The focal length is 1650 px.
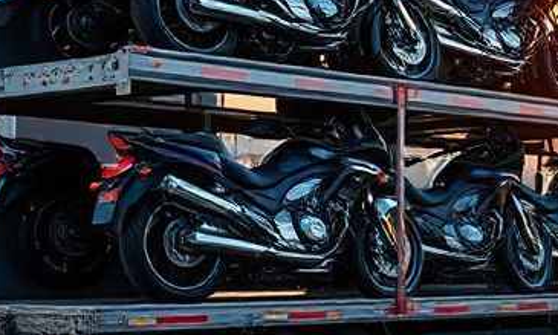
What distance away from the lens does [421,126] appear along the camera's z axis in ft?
49.7

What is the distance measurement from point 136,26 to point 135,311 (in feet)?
6.93

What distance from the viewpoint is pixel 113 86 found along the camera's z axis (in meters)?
11.0

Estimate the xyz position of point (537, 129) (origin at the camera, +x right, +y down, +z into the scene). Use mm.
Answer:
(2458, -362, 15645)

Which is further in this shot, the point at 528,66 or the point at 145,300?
the point at 528,66

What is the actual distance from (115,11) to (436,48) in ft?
9.47

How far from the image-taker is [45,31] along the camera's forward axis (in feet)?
41.9

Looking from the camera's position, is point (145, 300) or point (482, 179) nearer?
point (145, 300)

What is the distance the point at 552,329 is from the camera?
14.5m

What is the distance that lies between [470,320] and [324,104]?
7.84 ft

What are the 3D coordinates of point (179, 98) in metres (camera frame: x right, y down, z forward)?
(-0.82, -0.57, 13.67)

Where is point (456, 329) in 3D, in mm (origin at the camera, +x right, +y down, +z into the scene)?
(1509, 1378, 14083)

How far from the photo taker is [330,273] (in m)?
12.9

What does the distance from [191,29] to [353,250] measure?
225cm

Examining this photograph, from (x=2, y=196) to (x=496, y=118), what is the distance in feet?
13.9

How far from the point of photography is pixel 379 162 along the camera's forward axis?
13.2 metres

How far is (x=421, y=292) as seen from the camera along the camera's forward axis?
13823 mm

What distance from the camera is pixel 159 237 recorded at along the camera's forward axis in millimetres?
11510

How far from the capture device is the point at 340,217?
41.8 feet

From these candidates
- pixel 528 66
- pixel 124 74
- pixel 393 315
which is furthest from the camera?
pixel 528 66

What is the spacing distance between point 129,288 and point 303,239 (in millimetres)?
1944

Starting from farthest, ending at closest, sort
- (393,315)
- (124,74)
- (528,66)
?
(528,66)
(393,315)
(124,74)
